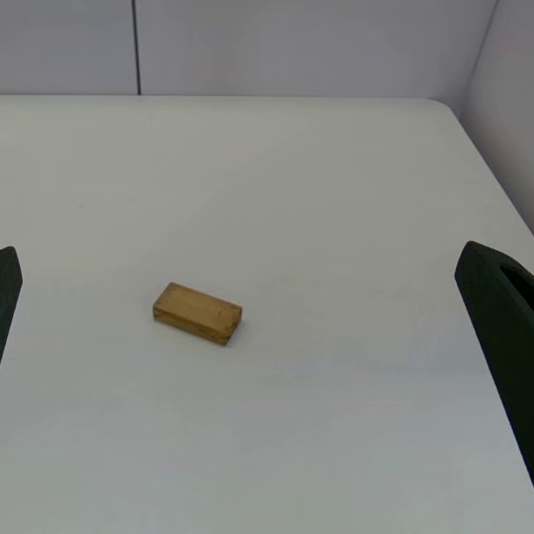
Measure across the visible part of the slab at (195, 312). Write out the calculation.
True span: about 6.7 cm
Edges: (158, 297), (236, 328)
Span in pixels = sqrt((236 - 158)^2 + (328 - 297)^2) = 84 px
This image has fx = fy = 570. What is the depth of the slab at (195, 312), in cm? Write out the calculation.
Depth = focal length * true span / span in pixels = 570 * 6.7 / 84 = 45.5 cm
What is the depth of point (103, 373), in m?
0.41
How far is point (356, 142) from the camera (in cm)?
67.0
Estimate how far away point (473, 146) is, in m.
0.66
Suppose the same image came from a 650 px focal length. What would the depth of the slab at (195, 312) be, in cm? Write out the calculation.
Depth = focal length * true span / span in pixels = 650 * 6.7 / 84 = 51.8 cm
